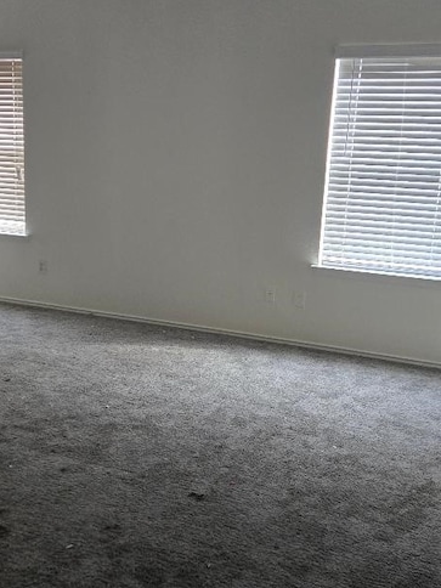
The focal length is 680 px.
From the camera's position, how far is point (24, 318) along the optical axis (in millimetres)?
4981

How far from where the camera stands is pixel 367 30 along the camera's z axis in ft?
13.7

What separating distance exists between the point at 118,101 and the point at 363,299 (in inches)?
85.8

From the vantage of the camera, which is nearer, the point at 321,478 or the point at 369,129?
the point at 321,478

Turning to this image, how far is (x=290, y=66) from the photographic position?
14.2 feet

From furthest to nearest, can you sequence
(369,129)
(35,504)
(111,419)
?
(369,129), (111,419), (35,504)

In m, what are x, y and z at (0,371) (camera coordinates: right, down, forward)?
(-1.29, 0.45, 3.92)

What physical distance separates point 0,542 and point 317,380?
2.21 meters

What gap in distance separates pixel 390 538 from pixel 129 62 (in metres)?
3.53

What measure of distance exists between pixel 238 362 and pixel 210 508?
171cm

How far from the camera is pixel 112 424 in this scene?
333 centimetres

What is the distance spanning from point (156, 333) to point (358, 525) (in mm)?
2469

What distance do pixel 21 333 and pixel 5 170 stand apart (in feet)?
4.65

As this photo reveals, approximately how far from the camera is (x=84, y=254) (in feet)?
16.8

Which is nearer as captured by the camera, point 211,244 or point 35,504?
point 35,504

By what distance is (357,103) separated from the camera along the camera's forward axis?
4.29m

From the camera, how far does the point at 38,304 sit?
5.34 metres

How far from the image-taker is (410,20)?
161 inches

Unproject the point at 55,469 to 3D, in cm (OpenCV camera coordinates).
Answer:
(-70, 74, 286)

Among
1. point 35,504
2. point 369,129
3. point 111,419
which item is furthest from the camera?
point 369,129

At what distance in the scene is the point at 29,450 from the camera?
3013mm

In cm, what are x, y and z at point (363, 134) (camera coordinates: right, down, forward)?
(89, -99, 431)

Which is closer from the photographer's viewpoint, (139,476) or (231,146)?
(139,476)
